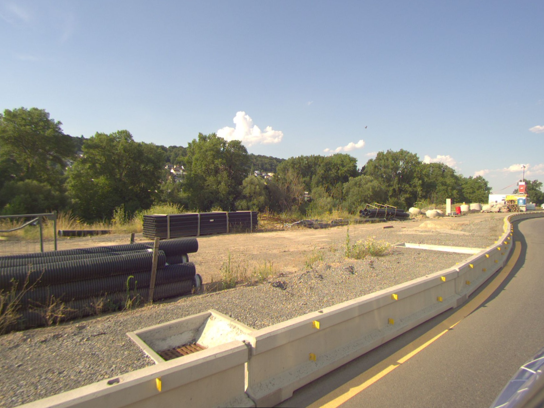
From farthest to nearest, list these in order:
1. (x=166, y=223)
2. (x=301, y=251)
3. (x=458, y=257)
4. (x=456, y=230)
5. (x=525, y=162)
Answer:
(x=525, y=162) > (x=456, y=230) > (x=166, y=223) > (x=301, y=251) > (x=458, y=257)

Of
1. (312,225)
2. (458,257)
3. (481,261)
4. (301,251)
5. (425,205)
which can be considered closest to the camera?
(481,261)

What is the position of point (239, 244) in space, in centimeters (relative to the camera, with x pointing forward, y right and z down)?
(1245, -121, 145)

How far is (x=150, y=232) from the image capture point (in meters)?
14.7

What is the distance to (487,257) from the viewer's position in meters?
6.53

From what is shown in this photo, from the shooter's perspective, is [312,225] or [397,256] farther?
[312,225]

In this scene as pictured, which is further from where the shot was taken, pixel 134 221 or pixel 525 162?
pixel 525 162

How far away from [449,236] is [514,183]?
68274mm

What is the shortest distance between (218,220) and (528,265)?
40.1 feet

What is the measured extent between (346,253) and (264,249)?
2.99 m

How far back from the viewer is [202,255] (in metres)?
10.1

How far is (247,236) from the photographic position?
15.5m

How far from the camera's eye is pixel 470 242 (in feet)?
39.9

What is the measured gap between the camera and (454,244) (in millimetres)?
11072

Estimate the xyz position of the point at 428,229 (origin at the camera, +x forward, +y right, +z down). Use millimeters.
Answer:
(17610, 7983, 1251)

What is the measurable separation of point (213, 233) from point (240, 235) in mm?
1555

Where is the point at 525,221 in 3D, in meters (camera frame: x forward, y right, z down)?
(22.80, 16.62, 1.12)

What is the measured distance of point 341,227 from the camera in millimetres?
21624

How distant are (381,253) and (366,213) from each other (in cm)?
2111

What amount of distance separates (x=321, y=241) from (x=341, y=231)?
5365mm

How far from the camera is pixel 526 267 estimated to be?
7.84 m

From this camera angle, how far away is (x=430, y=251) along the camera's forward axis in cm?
993

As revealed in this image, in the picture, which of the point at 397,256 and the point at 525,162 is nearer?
the point at 397,256
